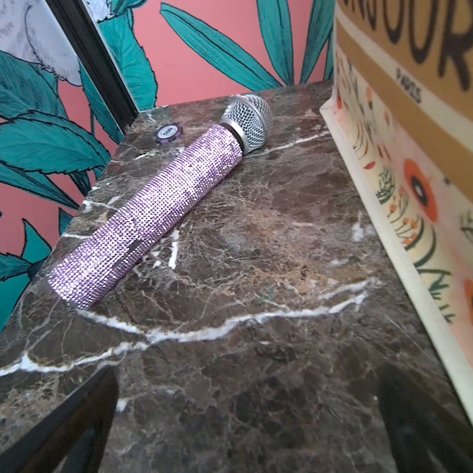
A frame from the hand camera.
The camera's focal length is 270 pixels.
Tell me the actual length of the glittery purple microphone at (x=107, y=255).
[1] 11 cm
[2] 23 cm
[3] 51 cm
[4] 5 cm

2

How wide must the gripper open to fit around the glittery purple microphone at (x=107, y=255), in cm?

4 cm.

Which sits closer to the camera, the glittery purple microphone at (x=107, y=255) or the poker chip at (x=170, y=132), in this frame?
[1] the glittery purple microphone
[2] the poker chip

1

